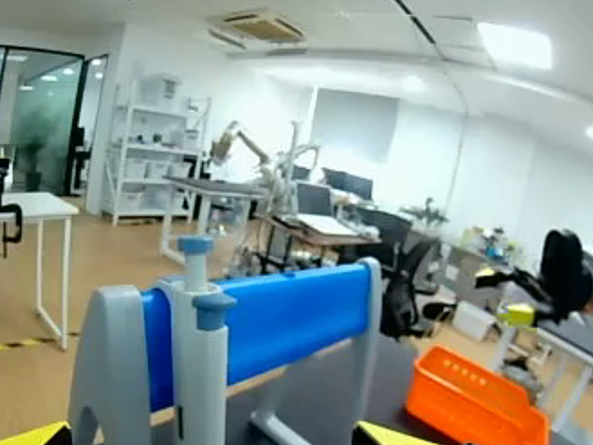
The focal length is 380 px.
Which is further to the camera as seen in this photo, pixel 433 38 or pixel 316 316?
pixel 433 38

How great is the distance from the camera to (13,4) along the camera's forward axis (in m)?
2.982

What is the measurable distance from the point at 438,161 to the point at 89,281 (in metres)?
4.662

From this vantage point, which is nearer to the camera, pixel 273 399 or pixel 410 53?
pixel 273 399

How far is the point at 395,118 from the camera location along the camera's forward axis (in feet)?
18.313

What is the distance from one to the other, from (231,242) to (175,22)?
279.7cm

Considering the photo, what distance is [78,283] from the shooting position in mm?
2371

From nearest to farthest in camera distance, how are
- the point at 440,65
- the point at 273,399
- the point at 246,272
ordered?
the point at 273,399
the point at 246,272
the point at 440,65

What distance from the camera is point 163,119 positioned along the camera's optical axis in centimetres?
454.3

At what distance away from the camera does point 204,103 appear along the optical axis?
16.327ft

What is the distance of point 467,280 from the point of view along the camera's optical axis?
371.6cm

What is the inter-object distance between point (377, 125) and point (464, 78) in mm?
2118

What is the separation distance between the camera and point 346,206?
211.87 inches

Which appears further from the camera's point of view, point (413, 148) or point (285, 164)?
point (413, 148)

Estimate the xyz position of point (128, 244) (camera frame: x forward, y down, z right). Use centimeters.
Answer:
(351.9, 18.6, -163.9)

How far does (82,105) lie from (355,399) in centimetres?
594.1

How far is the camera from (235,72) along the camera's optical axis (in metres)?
5.327

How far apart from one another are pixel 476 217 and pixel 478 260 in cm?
135.9

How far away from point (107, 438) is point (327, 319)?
0.203 meters

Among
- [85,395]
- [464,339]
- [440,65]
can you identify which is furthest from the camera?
[440,65]

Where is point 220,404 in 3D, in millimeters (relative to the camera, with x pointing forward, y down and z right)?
(183, 96, -38)

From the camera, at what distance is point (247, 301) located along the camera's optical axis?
0.794 feet

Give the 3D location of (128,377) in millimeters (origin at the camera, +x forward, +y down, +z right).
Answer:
(166, 77, -82)
